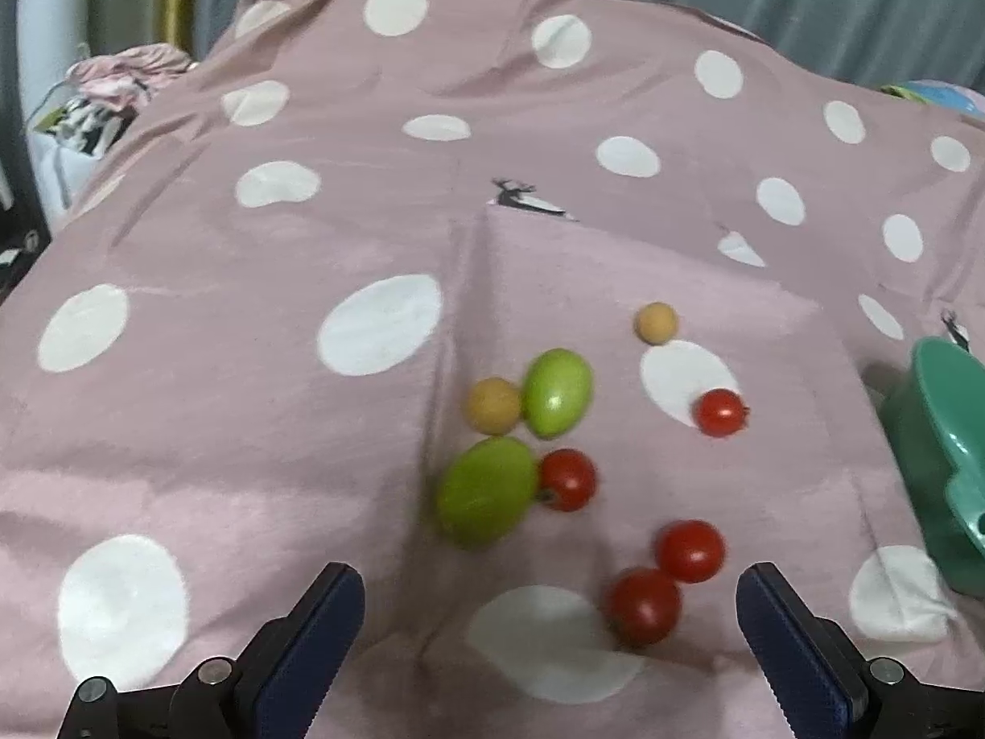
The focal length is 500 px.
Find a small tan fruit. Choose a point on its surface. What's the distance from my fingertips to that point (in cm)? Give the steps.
Where the fingertips would meet: at (551, 556), depth ≈ 13.1 cm
Small tan fruit: at (492, 406), depth ≈ 22.0 cm
Forward = object depth − fingertip depth = 22.0 − 13.1 = 8.9 cm
Right of the fingertips ≈ -2.7 cm
Down from the fingertips ≈ -4.4 cm
Straight-line distance = √(forward² + right² + down²) = √(8.9² + (-2.7)² + (-4.4)²) = 10.3 cm
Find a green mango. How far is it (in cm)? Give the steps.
Pixel: (558, 377)
Opposite edges: (522, 394), (591, 394)
Size in pixels = 591 − 522 = 69 px
True size ≈ 3.3 cm
Distance from the camera = focal length × true size ÷ size in pixels = 500 × 3.3 ÷ 69 = 23.9 cm
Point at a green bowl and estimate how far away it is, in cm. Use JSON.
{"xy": [948, 461], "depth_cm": 21.5}
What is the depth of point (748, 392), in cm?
30.4
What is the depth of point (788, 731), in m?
0.159
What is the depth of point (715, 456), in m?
0.267
